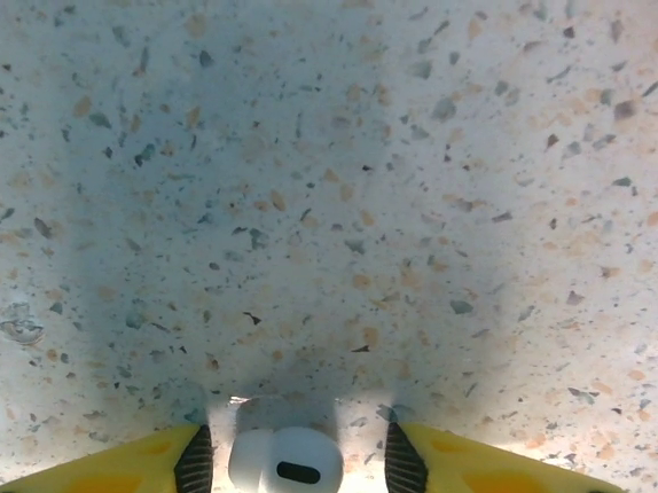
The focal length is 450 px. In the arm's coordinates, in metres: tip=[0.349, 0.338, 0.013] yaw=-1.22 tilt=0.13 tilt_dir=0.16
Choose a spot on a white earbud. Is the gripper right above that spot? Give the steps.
White earbud: pixel (286, 468)
Spot straight below the gripper: (299, 446)
Offset right in the image ≈ -0.003 m
Offset up in the image ≈ 0.003 m
Image right, in the arm's axes = (cos(yaw), sin(yaw)) = (cos(-1.22), sin(-1.22)) = (0.344, -0.939)
Image up, in the arm's axes = (-sin(yaw), cos(yaw)) = (0.939, 0.344)
Move = offset right × image right + offset up × image up = -0.003 × (0.344, -0.939) + 0.003 × (0.939, 0.344) = (0.002, 0.004) m
New position = tip + move = (0.349, 0.338) + (0.002, 0.004) = (0.351, 0.342) m
Distance to move = √(0.002² + 0.004²) = 0.004 m
Lined up (within 0.02 m)? 0.004 < 0.02, so yes
